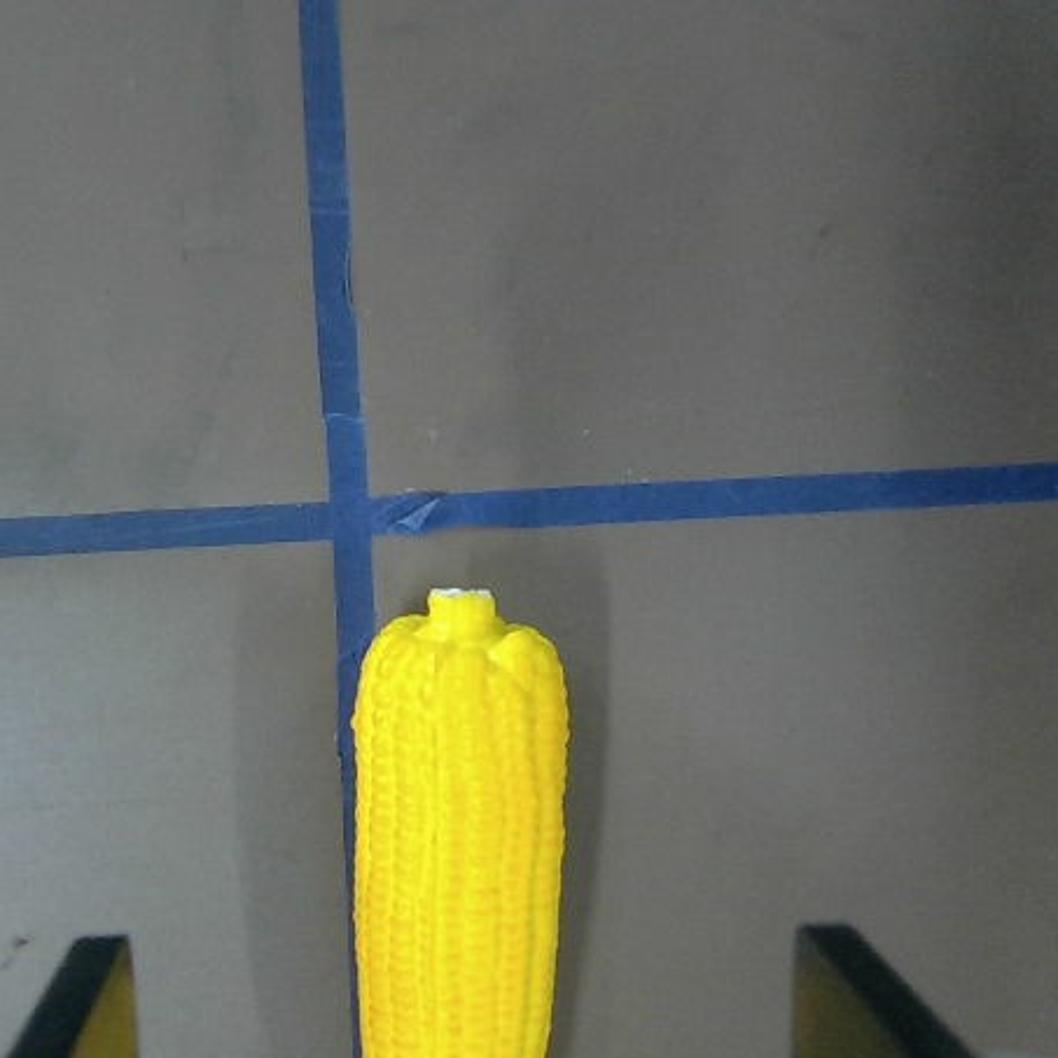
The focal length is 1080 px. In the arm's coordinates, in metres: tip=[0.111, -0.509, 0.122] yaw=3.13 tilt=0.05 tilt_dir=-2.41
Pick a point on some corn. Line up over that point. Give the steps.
Corn: pixel (461, 711)
Going straight down, the gripper lands at: (421, 800)
Offset right in the picture ≈ 0.009 m
Offset up in the picture ≈ 0.020 m
Picture right, in the arm's axes = (cos(yaw), sin(yaw)) = (cos(3.13), sin(3.13)) = (-1.000, 0.012)
Picture up, in the arm's axes = (-sin(yaw), cos(yaw)) = (-0.012, -1.000)
Move = offset right × picture right + offset up × picture up = 0.009 × (-1.000, 0.012) + 0.020 × (-0.012, -1.000) = (-0.009, -0.020) m
Goal = tip + move = (0.111, -0.509) + (-0.009, -0.020) = (0.102, -0.529) m
Length of the move = √((-0.009)² + (-0.020)²) = 0.022 m
Lined up before the move (within 0.02 m)? 0.022 ≥ 0.02, so no
